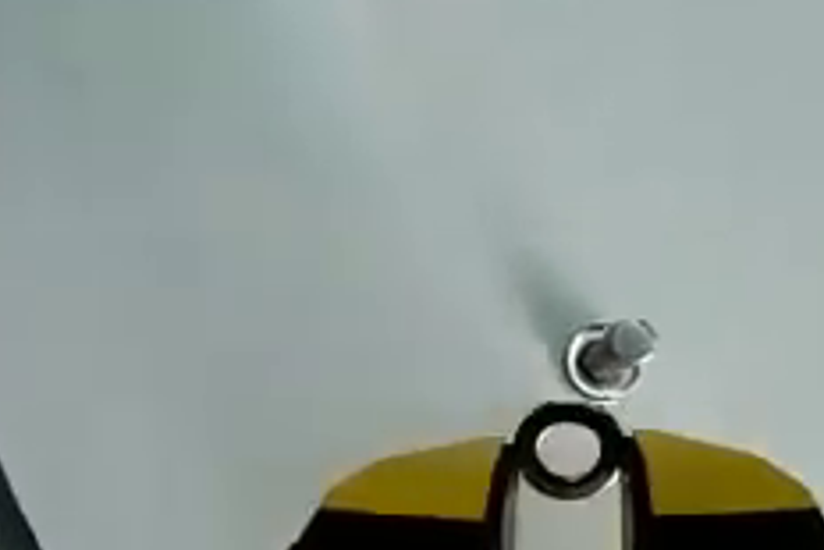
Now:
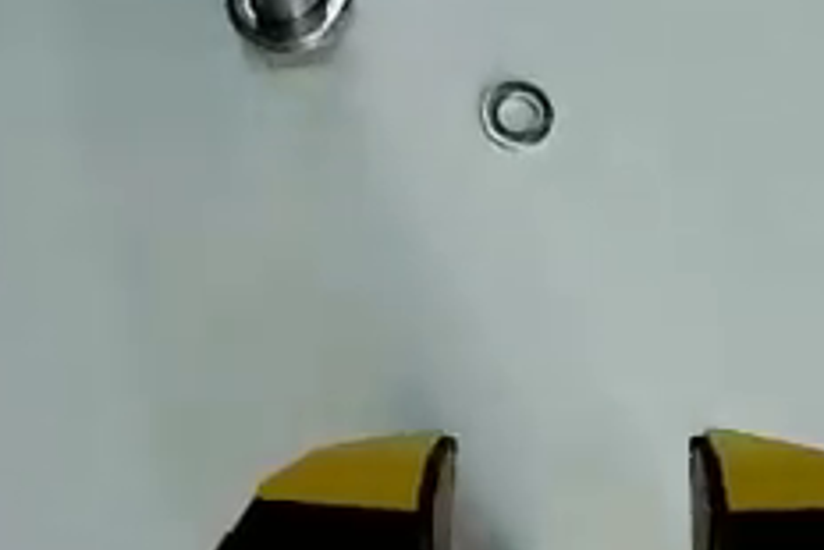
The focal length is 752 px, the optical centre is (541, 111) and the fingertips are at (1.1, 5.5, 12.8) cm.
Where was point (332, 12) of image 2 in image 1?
out of view
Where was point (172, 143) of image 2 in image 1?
[253, 28]
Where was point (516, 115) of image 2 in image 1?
out of view
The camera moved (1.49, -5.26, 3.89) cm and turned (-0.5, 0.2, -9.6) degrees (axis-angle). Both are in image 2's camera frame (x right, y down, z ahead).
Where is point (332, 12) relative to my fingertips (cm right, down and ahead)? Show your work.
Same point in image 1: out of view, so can't triangulate
Estimated depth: about 19.3 cm
Right of the camera: about -5.6 cm
Down from the camera: about -2.6 cm
Offset = (right, down, depth) - fingertips = (-5.6, -2.6, 19.3) - (1.1, 5.5, 12.8) = (-6.7, -8.1, 6.5) cm
Between the fingers? no
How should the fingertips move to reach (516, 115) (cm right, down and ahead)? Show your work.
Same point in image 1: out of view, so can't triangulate
Estimated depth: about 20.6 cm
Right of the camera = (x - centre x) * depth / focal length = (516 - 541) * 20.6 / 752 = -0.7 cm
Down from the camera = (y - centre y) * depth / focal length = (115 - 111) * 20.6 / 752 = 0.1 cm
Offset = (right, down, depth) - fingertips = (-0.7, 0.1, 20.6) - (1.1, 5.5, 12.8) = (-1.8, -5.4, 7.8) cm
Between the fingers? no
